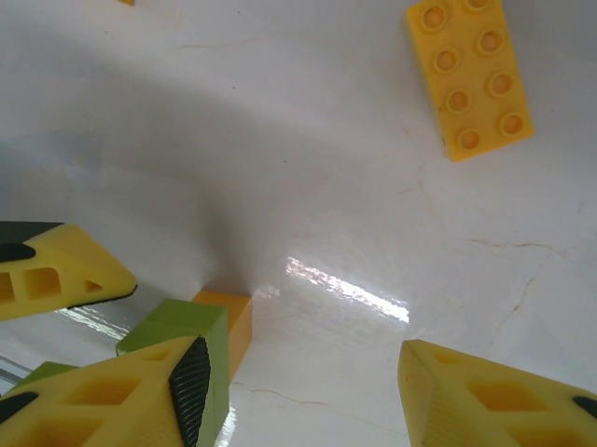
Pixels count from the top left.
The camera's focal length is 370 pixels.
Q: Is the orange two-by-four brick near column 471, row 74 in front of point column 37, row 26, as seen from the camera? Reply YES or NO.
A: YES.
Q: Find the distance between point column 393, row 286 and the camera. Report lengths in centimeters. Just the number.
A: 19.4
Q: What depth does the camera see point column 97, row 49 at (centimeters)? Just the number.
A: 18.4
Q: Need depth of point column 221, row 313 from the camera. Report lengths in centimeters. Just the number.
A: 16.6
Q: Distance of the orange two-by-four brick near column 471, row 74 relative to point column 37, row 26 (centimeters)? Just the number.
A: 21.0
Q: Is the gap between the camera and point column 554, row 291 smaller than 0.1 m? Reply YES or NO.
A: NO.
